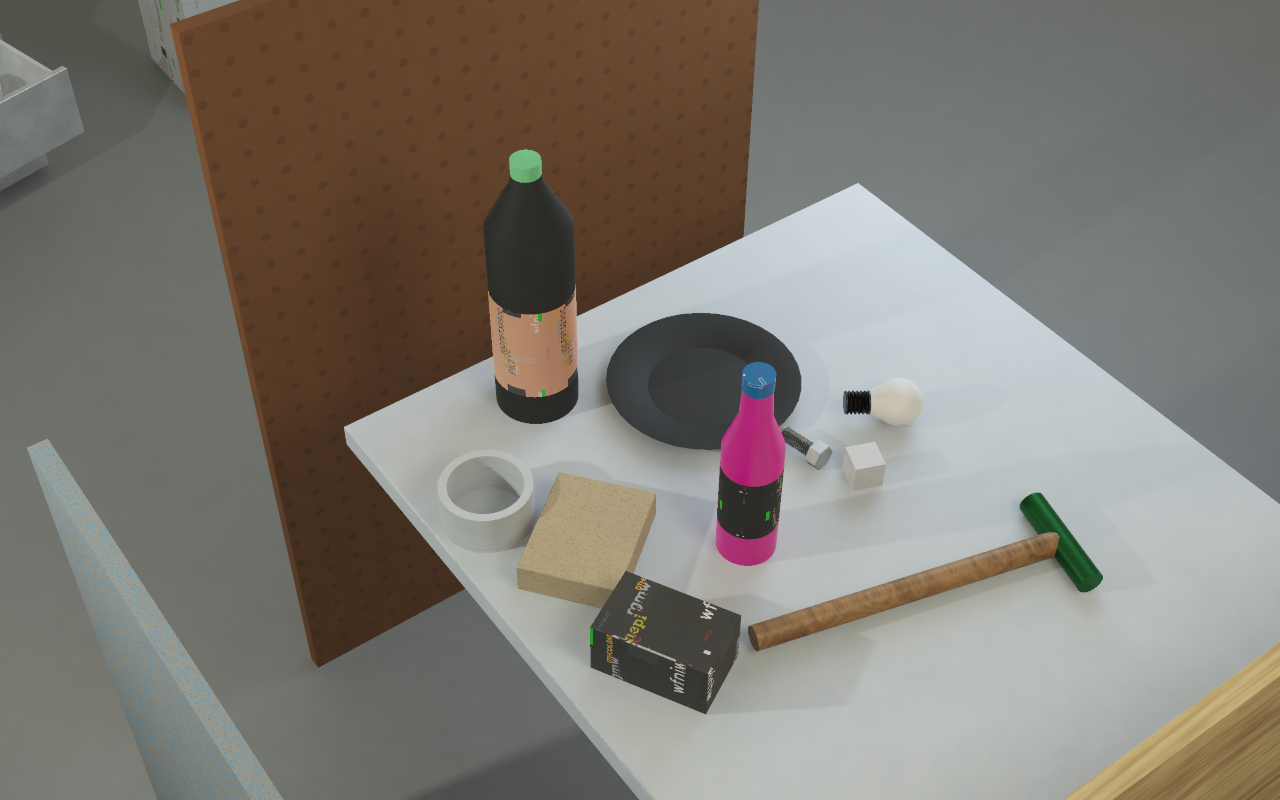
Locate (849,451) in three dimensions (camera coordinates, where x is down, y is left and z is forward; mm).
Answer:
(52, -211, 1685)

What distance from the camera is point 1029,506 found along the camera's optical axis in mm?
1648

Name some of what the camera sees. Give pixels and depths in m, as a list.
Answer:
- bottle (751,473): 1.526 m

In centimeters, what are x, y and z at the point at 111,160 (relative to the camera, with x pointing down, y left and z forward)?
(-45.3, 100.0, 316.2)

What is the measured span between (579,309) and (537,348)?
551mm

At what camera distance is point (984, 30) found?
3496 millimetres

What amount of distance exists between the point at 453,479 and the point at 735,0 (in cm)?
75.9

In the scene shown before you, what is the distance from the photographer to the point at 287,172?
5.874ft

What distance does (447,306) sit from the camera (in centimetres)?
206.5

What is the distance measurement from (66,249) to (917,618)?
195.9 cm

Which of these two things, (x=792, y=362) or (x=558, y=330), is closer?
(x=558, y=330)

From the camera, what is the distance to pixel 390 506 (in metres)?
2.229

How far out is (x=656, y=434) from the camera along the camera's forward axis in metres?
1.724

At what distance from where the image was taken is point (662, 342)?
182.8cm

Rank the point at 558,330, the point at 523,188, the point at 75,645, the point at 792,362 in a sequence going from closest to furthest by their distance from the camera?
the point at 523,188 → the point at 558,330 → the point at 792,362 → the point at 75,645

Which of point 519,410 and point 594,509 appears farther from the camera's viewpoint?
point 519,410

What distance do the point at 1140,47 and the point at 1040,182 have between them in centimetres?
53.6

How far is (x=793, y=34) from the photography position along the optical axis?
3.480 metres
